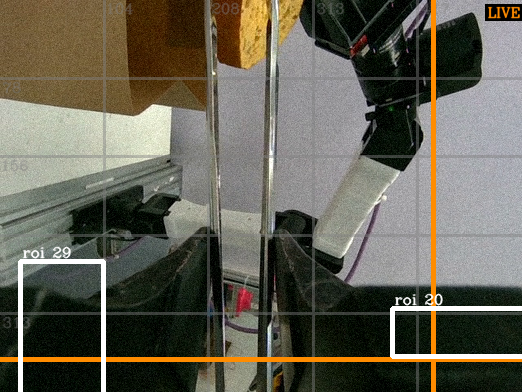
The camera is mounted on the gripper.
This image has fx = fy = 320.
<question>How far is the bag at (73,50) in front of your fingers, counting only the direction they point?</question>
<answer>10.8 cm along the approach axis.</answer>
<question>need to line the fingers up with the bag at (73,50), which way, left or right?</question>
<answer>left</answer>
